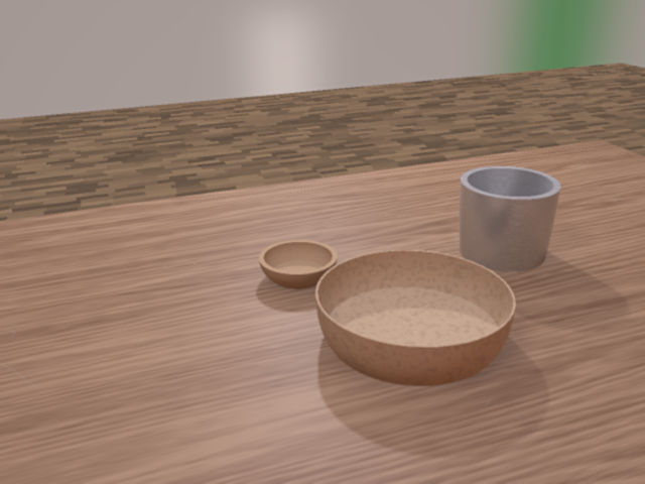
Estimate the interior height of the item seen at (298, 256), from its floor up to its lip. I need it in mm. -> 13
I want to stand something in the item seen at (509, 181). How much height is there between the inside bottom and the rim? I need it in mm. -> 56
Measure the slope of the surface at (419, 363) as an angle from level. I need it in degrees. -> 83
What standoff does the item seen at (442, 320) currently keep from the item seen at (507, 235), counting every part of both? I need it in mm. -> 50
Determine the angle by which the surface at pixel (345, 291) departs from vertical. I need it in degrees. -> 19
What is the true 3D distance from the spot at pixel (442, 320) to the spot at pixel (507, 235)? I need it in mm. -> 96
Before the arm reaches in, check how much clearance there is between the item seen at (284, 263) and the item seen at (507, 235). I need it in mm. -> 100
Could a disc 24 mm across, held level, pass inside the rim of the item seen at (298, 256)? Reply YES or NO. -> YES
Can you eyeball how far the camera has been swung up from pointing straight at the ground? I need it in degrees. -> 65
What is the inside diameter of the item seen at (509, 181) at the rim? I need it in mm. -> 63
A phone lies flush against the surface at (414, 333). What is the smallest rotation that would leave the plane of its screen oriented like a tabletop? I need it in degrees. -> 0
